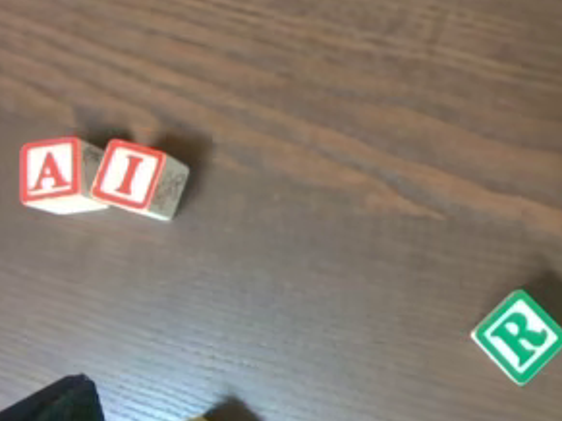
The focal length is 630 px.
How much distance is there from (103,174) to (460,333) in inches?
7.31

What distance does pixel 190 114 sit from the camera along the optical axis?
0.345 m

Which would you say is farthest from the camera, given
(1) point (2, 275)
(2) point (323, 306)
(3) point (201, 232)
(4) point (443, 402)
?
(1) point (2, 275)

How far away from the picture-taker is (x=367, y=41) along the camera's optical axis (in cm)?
32.7

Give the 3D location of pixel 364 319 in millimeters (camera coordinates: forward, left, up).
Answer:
(302, -41, -53)

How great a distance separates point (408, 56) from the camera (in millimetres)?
320

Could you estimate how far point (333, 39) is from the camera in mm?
333

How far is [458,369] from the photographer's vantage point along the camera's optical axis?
287 millimetres

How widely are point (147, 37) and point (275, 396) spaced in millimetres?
204

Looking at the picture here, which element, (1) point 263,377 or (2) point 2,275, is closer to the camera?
(1) point 263,377

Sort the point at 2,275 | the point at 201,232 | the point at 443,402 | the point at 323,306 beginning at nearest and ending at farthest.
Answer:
the point at 443,402
the point at 323,306
the point at 201,232
the point at 2,275

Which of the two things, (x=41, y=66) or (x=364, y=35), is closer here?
(x=364, y=35)

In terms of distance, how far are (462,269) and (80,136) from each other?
0.215 meters

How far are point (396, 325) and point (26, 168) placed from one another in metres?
0.195

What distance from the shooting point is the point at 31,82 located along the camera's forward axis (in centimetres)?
37.2

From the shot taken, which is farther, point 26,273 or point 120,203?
point 26,273

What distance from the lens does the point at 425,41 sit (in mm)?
319

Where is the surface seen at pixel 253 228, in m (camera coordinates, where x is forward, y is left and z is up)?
(0.325, 0.012, -0.009)

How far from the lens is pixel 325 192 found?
0.318 metres

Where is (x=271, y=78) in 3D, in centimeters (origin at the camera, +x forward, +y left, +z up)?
(33.7, 0.4, 7.0)

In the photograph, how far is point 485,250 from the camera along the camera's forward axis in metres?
0.293

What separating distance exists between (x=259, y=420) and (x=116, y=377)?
7.5 centimetres

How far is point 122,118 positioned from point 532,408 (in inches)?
10.06
